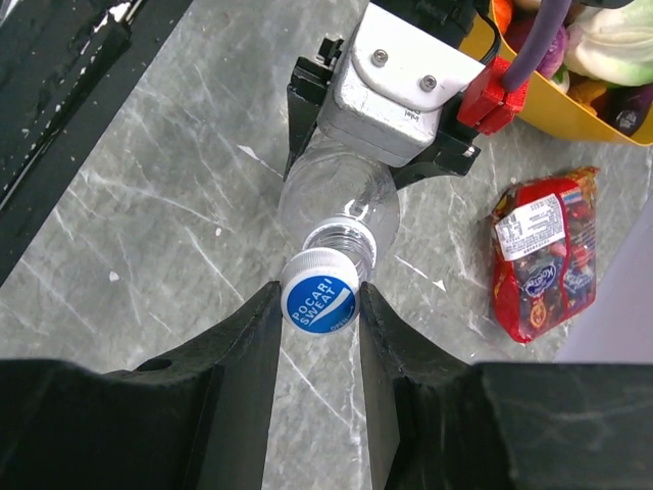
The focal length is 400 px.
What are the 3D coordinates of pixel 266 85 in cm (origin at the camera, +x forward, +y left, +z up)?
(40.4, 6.8, 15.9)

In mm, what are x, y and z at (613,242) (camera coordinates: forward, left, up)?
(658, -463, 0)

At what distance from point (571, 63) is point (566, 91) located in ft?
0.131

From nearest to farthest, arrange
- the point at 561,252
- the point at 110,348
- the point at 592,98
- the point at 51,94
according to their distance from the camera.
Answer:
the point at 51,94 → the point at 110,348 → the point at 592,98 → the point at 561,252

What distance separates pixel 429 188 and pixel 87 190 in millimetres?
370

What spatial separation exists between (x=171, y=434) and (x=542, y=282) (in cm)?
55.9

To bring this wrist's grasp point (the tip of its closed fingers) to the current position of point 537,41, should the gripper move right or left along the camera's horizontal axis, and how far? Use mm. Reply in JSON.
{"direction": "right", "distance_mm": 64}

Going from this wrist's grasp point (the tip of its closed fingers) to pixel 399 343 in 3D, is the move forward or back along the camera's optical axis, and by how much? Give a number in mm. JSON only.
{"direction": "back", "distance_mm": 61}

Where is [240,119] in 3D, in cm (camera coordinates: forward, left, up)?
(40.0, 9.4, 12.3)

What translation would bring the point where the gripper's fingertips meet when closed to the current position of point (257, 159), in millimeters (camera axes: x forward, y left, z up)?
(264, 73, 104)

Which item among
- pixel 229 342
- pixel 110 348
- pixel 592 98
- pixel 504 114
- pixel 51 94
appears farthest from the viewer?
pixel 592 98

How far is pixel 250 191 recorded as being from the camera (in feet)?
1.367

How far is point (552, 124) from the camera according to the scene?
0.495m

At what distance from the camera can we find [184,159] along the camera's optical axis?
387 mm

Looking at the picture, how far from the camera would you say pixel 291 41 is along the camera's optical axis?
0.404m

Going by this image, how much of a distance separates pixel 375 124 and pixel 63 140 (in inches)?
12.93

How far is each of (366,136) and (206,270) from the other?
30.7 cm

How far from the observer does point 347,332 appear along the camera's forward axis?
49.3 cm

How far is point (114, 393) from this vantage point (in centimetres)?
3.9

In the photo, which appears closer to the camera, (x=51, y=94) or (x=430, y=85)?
(x=430, y=85)

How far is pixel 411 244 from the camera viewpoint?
1.658 feet

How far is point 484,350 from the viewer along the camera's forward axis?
58.8 centimetres

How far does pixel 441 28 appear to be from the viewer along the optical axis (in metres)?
0.206

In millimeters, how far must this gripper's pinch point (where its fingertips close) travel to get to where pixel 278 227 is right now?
294

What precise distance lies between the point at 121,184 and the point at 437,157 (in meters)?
0.315

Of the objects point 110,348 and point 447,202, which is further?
point 447,202
